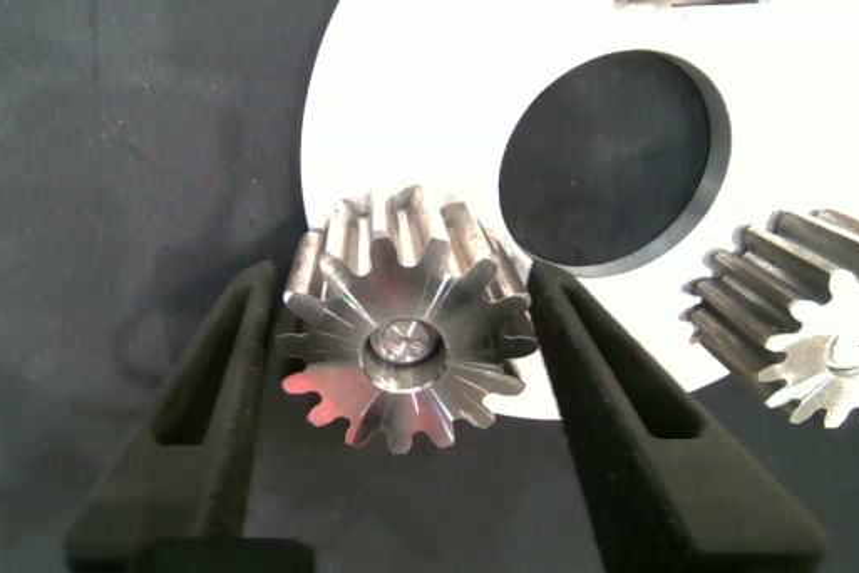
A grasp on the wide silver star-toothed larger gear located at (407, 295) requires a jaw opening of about 4.9 centimetres.
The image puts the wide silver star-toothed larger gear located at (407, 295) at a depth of 10.1 centimetres.
